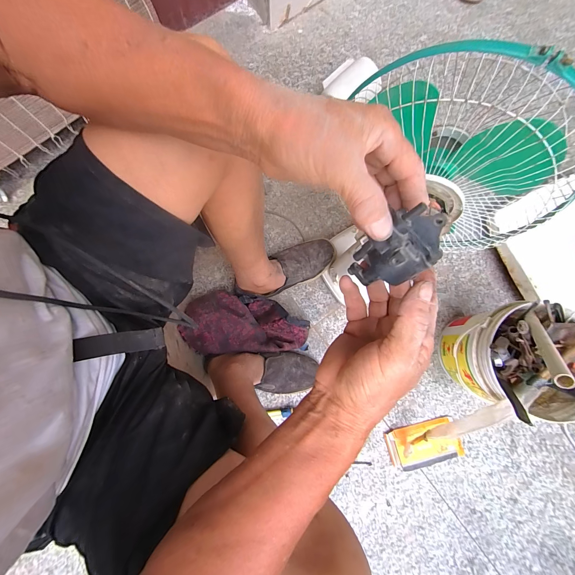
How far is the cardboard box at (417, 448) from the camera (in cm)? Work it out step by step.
Edges: (390, 458), (460, 439)
Actual size ≈ 16.2 cm
Apparent size = √((460 - 390)² + (458 - 439)²) = 73 px
Focal length ≈ 270 px
Distance = focal length · actual size / apparent size = 270 · 16.2 / 73 = 59.9 cm
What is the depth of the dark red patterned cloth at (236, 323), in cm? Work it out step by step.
Edges: (178, 328), (309, 322)
Actual size ≈ 29.6 cm
Apparent size = √((309 - 178)² + (328 - 322)²) = 131 px
Distance = focal length · actual size / apparent size = 270 · 29.6 / 131 = 61.0 cm
